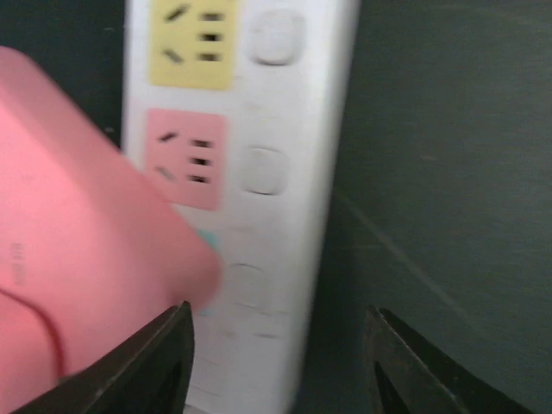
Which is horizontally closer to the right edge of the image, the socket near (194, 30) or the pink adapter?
the socket
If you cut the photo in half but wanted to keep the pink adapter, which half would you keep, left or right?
left
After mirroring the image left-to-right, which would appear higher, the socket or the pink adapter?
the socket
